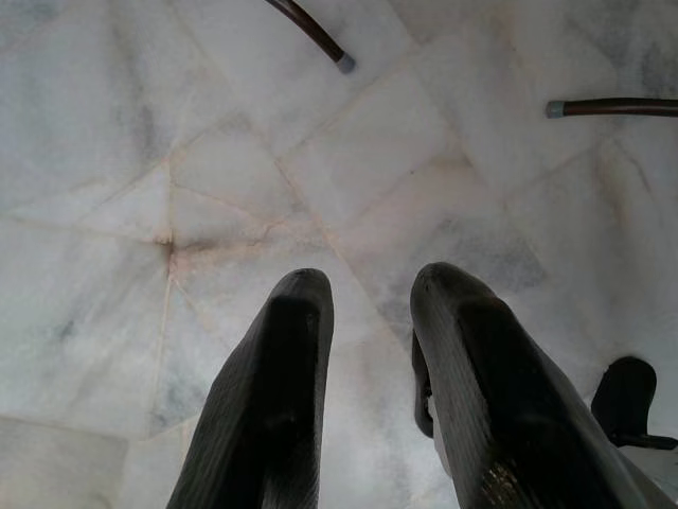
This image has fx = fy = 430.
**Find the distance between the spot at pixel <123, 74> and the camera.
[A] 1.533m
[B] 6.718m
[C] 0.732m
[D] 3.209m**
C

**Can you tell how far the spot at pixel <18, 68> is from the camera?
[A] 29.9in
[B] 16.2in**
A

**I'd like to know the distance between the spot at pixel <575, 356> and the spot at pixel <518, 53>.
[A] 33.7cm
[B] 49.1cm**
B

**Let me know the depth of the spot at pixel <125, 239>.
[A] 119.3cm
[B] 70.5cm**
B

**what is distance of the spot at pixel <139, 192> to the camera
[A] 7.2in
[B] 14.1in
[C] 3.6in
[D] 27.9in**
D

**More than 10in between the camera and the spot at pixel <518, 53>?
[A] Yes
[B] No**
A

